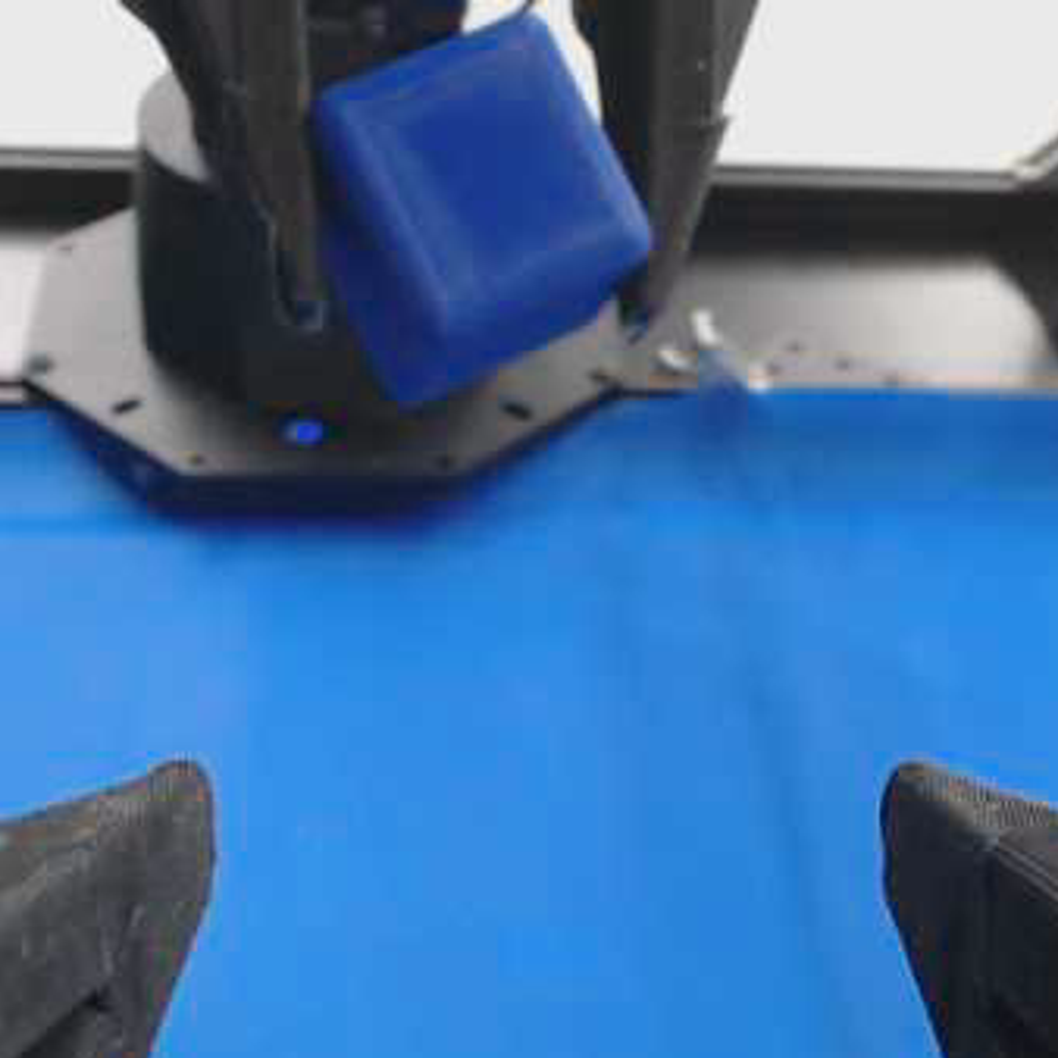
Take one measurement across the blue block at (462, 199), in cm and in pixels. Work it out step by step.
Physical span: about 5.6 cm
Endpoints: (395, 65), (535, 345)
Span in pixels = sqrt((535 - 395)^2 + (345 - 65)^2) = 313 px
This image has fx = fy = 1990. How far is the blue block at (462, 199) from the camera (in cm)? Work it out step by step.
Distance = focal length * physical span / span in pixels = 1990 * 5.6 / 313 = 35.6 cm
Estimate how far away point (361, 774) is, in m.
0.56
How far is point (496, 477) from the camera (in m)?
0.66
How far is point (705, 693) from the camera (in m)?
0.59
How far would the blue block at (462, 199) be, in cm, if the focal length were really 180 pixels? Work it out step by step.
Distance = focal length * physical span / span in pixels = 180 * 5.6 / 313 = 3.2 cm
